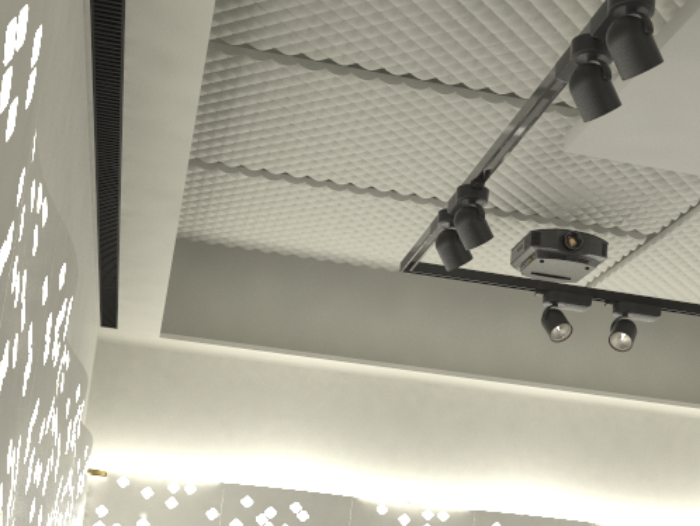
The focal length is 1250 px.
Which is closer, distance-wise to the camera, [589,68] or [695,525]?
[589,68]

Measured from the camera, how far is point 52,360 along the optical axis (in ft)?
7.93

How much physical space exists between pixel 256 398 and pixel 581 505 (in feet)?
5.58

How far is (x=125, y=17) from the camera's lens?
9.27 feet

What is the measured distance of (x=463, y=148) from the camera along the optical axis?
4517 millimetres

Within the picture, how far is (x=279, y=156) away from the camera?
4.76 m

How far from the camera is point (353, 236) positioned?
5.61 m

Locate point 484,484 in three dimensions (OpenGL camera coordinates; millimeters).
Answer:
(660, -1089, -6067)

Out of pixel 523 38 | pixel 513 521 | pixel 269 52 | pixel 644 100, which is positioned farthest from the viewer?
pixel 513 521

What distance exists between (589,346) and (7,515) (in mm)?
4801

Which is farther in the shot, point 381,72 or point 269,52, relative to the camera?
point 381,72

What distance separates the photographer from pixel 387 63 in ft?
12.9

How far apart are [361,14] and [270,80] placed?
61cm

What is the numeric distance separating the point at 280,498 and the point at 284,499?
20mm

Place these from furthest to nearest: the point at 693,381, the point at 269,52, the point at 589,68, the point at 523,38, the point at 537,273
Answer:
the point at 693,381 > the point at 537,273 > the point at 269,52 > the point at 523,38 > the point at 589,68

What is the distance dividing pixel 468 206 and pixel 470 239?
10 centimetres

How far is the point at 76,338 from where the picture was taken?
4.26 meters

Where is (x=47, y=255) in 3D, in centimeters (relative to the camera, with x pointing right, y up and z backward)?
(-51, 1, -216)

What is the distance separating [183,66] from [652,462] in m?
4.05

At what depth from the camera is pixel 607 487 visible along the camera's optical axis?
6178mm

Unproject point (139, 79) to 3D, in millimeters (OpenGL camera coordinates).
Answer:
(-513, 449, -3125)

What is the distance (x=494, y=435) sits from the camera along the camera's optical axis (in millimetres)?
6149

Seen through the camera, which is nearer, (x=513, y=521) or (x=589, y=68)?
(x=589, y=68)
